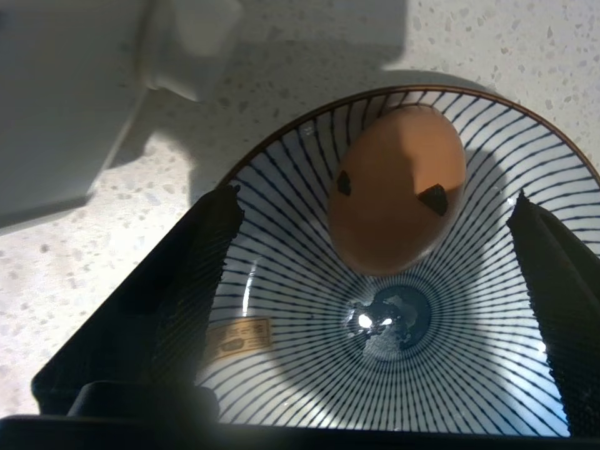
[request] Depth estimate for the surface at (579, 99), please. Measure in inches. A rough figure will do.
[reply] 7 inches
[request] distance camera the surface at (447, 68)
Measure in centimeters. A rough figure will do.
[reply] 16 centimeters
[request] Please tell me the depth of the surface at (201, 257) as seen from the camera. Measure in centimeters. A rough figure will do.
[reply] 10 centimeters
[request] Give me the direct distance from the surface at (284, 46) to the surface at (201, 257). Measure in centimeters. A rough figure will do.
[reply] 9 centimeters
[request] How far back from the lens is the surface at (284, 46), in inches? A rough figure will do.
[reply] 6 inches
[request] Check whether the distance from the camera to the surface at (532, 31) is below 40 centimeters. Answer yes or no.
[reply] Yes
